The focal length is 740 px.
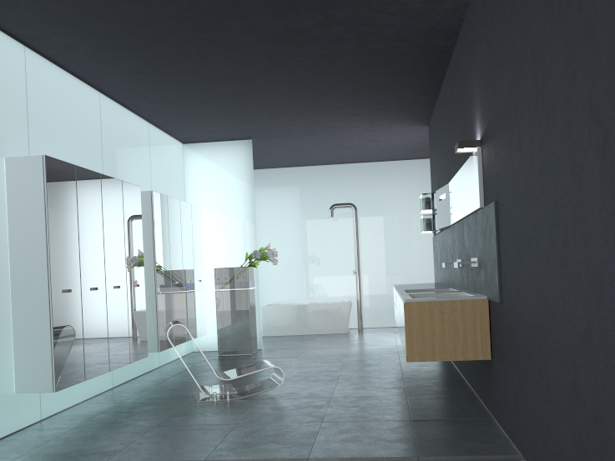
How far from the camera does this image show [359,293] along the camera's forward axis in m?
16.1

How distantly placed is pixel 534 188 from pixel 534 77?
65 cm

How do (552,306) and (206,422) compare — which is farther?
(206,422)

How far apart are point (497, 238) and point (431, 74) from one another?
417 centimetres

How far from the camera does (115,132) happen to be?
9.97m

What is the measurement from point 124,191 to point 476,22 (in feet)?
15.1

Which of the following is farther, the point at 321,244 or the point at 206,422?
the point at 321,244

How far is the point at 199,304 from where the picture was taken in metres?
12.3

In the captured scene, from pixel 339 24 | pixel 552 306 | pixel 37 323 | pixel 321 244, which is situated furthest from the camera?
pixel 321 244

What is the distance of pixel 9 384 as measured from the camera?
22.1ft

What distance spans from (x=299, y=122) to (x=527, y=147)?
7.73m

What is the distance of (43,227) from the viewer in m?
6.86

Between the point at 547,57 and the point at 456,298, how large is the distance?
115 inches

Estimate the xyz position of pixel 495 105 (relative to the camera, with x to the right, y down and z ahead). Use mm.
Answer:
(1440, -958, 5750)

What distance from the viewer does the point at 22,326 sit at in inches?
269

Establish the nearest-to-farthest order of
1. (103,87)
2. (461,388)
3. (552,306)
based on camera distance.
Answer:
(552,306), (461,388), (103,87)

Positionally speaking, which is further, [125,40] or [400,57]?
[400,57]

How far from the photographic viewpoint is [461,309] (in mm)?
6480

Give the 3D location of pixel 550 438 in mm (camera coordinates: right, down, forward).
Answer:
(1408, 1205, 4255)

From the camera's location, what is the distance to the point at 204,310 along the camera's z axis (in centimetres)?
1262

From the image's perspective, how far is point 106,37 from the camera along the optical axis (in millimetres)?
7407

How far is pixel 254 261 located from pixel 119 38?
222 inches

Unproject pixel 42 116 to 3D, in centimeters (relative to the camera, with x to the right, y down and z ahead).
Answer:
(-278, -120, 778)
